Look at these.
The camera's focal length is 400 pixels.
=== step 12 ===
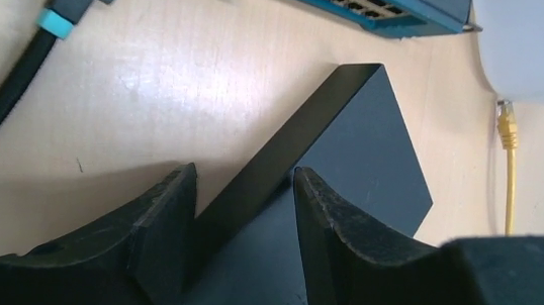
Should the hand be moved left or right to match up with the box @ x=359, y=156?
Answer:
Right, as far as I can tell.
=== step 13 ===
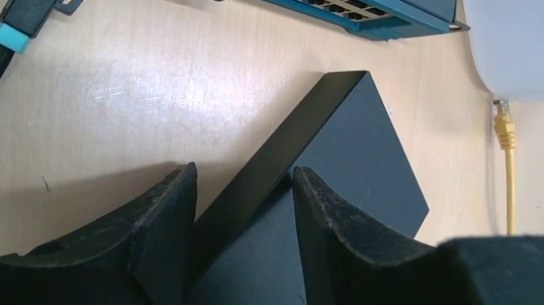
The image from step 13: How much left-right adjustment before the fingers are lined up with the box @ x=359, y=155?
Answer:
Probably 51 mm right.
